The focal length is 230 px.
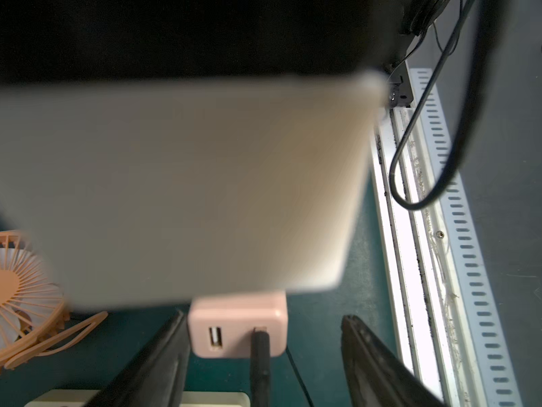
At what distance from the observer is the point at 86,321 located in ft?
0.877

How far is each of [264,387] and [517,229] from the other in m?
0.427

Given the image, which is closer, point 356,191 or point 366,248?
point 356,191

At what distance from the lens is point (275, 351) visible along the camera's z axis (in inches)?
3.55

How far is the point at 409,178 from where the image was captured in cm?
34.5

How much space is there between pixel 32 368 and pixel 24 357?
0.100 metres

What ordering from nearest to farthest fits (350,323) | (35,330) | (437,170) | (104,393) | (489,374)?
(104,393)
(350,323)
(35,330)
(489,374)
(437,170)

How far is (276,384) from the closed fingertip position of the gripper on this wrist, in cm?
23.6

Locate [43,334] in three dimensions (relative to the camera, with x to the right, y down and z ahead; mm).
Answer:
(-229, 123, 227)

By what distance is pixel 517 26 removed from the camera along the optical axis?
0.422m

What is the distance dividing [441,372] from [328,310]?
0.143 m

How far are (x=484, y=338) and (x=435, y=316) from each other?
5.9 centimetres

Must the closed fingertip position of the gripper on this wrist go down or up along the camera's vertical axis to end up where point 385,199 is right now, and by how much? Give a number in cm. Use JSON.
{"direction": "up", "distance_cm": 5.4}

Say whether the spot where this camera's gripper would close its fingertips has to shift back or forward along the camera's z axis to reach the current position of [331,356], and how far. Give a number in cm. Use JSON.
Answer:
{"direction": "forward", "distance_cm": 18.8}

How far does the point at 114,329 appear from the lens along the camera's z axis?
29.2 cm

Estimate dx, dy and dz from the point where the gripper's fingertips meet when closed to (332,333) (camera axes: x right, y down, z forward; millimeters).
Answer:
(79, 105, 195)

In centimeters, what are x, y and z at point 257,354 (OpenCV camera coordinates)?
(-0.5, 5.0, 8.2)

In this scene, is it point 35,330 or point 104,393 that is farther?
point 35,330

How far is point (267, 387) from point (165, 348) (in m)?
0.036

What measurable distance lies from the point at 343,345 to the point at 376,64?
90 millimetres

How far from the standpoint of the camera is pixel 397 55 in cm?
36.3

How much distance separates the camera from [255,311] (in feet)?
0.284

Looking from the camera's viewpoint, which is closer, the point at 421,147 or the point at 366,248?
the point at 366,248

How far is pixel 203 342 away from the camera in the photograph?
9.0 centimetres

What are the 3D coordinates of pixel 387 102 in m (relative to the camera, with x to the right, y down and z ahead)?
(0.193, -0.157, 0.376)

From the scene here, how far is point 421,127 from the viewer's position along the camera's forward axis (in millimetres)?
367

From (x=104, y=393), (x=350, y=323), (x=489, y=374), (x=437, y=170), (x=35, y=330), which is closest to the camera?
(x=104, y=393)
